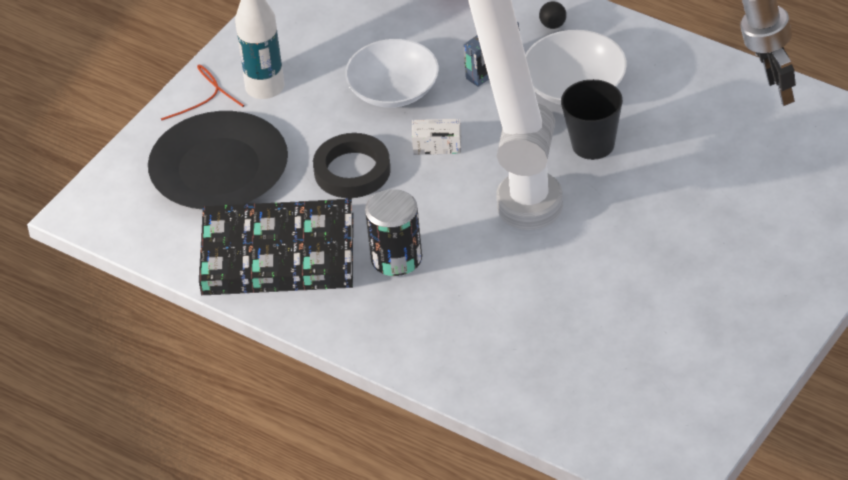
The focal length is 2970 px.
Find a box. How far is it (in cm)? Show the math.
Location: (436, 136)
Endpoints: (412, 137), (460, 137)
Size in the image = 460 - 412 = 48 px
Physical size ≈ 7.1 cm
Distance = focal length * physical size / size in the image = 2970 * 7.1 / 48 = 439.3 cm
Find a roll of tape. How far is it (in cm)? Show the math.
Location: (355, 183)
Endpoints: (313, 165), (389, 165)
Size in the image = 389 - 313 = 76 px
Physical size ≈ 11.2 cm
Distance = focal length * physical size / size in the image = 2970 * 11.2 / 76 = 437.7 cm
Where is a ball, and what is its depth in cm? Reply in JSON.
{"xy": [552, 15], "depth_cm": 454.5}
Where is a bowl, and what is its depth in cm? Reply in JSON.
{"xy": [573, 61], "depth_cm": 451.0}
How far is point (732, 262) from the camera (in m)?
4.212
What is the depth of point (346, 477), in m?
4.781
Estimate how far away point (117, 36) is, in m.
5.553
